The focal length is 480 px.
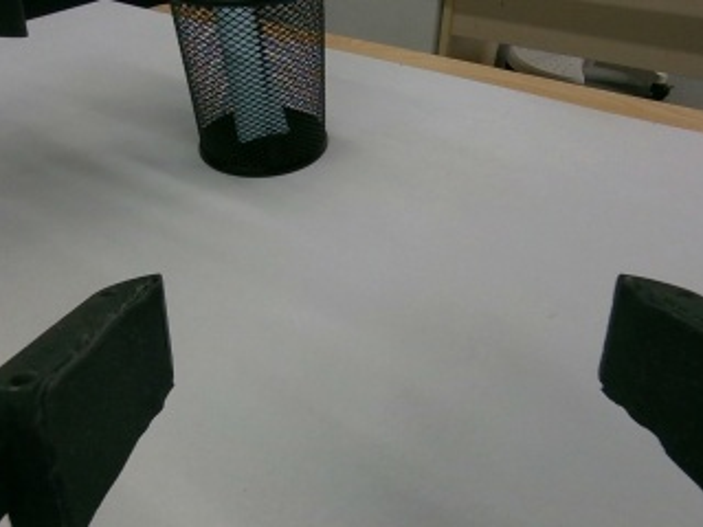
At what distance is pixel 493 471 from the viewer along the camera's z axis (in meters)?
0.157

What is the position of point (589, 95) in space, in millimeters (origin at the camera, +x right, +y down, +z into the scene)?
(208, -147, 419)

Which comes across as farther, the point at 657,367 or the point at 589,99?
the point at 589,99

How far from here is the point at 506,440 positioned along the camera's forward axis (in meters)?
0.165

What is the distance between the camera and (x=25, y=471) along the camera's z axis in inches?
2.28

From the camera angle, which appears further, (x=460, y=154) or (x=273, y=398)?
(x=460, y=154)

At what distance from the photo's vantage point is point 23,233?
242 mm

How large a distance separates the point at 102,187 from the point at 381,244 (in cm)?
16.8

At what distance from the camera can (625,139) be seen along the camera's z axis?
32.2 cm

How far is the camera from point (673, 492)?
0.152 metres

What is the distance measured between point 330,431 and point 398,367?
0.122 feet

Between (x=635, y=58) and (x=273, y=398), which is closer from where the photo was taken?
(x=273, y=398)

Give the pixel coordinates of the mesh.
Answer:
(244, 75)

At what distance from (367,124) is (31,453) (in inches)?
12.14

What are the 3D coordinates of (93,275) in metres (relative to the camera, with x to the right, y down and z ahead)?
(-0.121, 0.006, 0.220)

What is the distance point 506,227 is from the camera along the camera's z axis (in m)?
0.251

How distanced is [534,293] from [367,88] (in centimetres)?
23.5

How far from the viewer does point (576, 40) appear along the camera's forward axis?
125.9 cm
